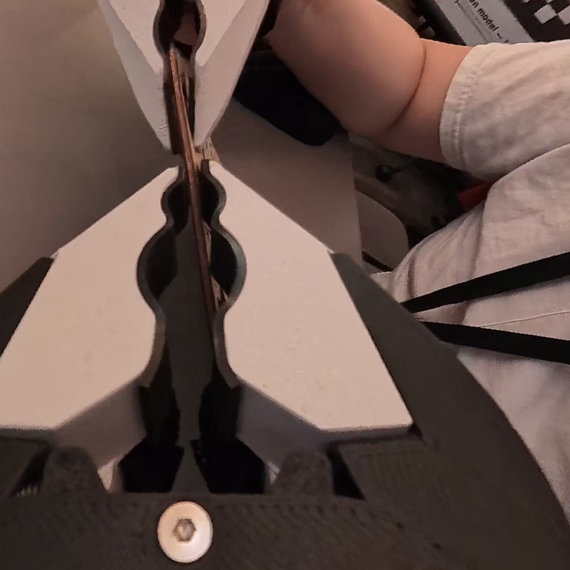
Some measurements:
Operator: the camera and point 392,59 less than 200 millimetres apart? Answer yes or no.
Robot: no
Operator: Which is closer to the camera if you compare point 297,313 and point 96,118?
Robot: It looks like point 297,313 is nearer.
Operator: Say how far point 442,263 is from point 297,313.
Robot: Around 361 millimetres, point to point.
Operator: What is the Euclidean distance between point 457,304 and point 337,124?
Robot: Just about 176 millimetres.
